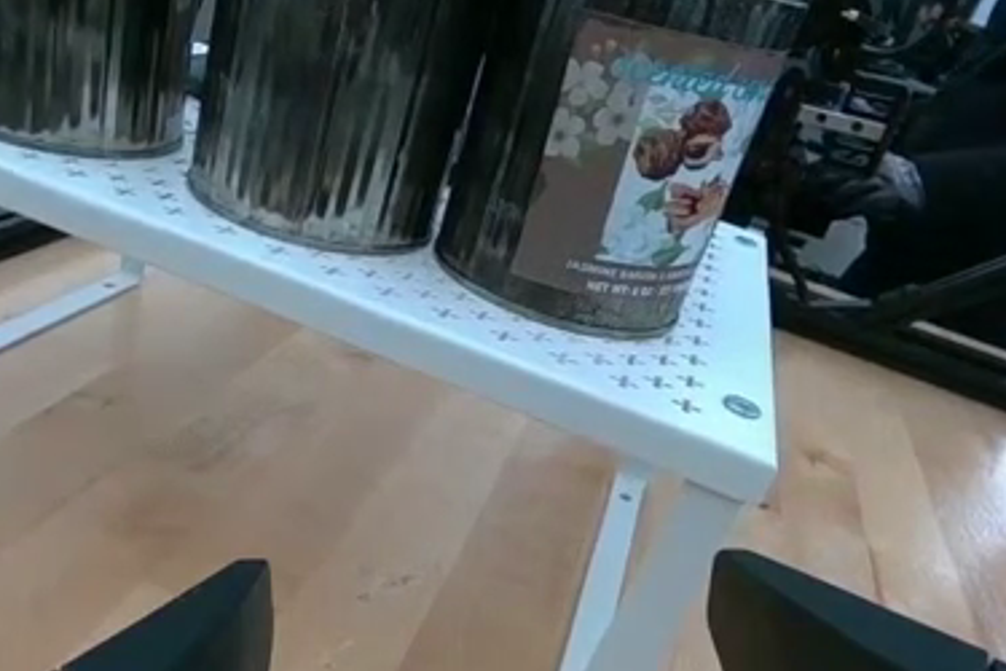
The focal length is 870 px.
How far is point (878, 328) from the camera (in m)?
0.70
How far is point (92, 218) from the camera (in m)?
0.23
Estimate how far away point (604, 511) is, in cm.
41.4
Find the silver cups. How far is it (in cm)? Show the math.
Pixel: (320, 76)
Edge pixels: (210, 62), (464, 103)
Size in pixels = √((464 − 210)² + (103 − 62)²) = 257 px
True size ≈ 6.7 cm
Depth = focal length × true size ÷ size in pixels = 870 × 6.7 ÷ 257 = 22.7 cm
